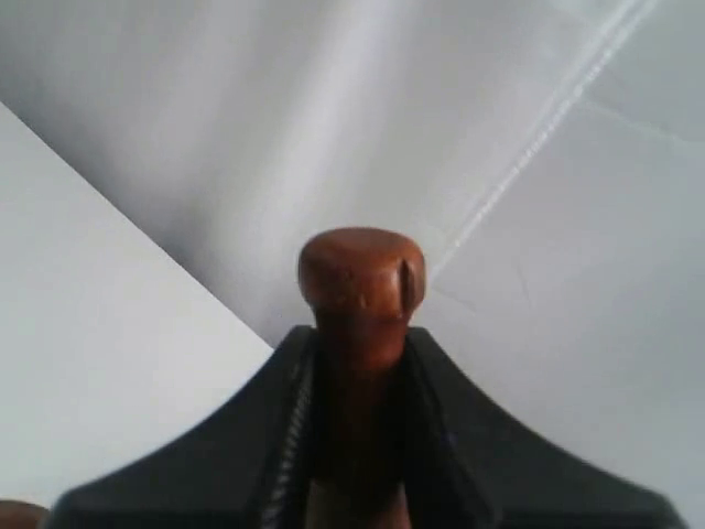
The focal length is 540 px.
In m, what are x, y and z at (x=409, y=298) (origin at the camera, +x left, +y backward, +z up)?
(-0.011, -0.103, -0.011)

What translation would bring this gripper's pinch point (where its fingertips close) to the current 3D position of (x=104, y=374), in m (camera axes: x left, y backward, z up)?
(0.225, -0.374, -0.085)

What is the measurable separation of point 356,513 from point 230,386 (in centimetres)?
47.0

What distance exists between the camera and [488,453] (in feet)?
0.224

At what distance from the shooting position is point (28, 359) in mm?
472

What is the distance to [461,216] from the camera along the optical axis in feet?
1.854

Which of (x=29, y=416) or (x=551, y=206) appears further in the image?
(x=551, y=206)

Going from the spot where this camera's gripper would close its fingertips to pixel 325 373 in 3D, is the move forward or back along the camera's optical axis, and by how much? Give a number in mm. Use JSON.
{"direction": "back", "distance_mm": 27}

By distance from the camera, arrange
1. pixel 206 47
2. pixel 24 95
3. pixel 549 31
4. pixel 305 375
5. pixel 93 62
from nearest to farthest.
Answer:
pixel 305 375 → pixel 549 31 → pixel 206 47 → pixel 93 62 → pixel 24 95

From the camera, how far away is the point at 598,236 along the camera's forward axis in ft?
1.672

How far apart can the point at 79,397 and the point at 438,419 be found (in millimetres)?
468

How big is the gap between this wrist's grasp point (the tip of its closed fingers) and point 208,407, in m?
0.434

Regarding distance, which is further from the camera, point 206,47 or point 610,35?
point 206,47

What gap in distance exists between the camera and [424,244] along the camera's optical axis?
591 millimetres

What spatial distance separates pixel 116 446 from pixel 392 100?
410 millimetres

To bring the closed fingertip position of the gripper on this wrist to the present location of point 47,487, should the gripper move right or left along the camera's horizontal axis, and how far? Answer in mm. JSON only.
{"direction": "left", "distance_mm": 218}

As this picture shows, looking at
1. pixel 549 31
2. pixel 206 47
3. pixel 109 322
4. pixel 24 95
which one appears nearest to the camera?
pixel 549 31

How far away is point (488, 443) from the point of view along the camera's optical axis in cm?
7.1

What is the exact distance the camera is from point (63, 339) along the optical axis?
50.7 cm

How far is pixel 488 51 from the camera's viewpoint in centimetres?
51.4

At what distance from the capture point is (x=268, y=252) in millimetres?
696

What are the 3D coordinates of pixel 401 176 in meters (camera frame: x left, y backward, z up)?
(-0.054, -0.586, 0.071)

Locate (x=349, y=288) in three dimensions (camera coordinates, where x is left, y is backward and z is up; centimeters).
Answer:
(0.0, -10.0, -0.8)

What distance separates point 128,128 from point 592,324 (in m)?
0.637

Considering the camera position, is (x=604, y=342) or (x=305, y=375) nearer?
(x=305, y=375)

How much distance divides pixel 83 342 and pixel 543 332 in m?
0.448

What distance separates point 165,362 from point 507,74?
42.9 cm
